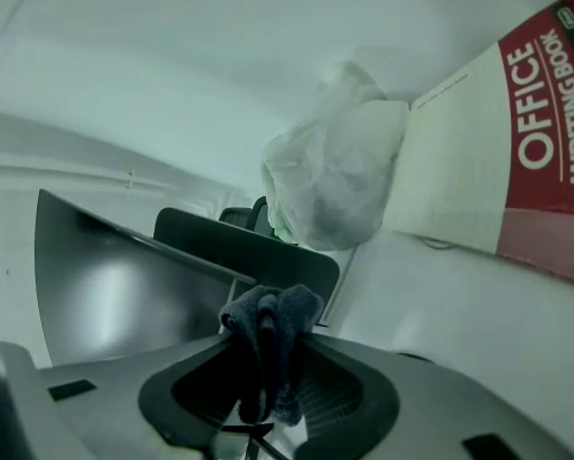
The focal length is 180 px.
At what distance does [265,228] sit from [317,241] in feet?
2.478

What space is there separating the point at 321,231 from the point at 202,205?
2.867m

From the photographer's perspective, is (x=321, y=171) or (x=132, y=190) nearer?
(x=321, y=171)

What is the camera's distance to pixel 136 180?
183.1 centimetres

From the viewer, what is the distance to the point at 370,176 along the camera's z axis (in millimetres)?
170

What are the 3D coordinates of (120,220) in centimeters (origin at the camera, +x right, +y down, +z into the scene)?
(-259.5, -19.0, 217.0)

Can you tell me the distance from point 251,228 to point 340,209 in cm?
78.5

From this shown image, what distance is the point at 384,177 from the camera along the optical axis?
16.9cm

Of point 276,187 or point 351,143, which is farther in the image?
point 276,187

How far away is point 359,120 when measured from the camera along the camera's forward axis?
175 mm

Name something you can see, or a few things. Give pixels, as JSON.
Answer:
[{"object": "bunched cloth", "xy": [277, 314]}, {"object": "screen", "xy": [119, 288]}]

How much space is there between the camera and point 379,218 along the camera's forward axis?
0.179 metres

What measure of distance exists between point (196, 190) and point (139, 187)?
103.3 centimetres

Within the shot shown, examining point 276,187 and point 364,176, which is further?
point 276,187

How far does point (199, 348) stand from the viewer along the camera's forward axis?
0.064 metres

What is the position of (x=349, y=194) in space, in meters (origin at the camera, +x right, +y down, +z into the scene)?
(0.065, -0.037, 0.180)

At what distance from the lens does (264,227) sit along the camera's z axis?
3.170 ft

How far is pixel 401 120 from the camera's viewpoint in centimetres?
16.6
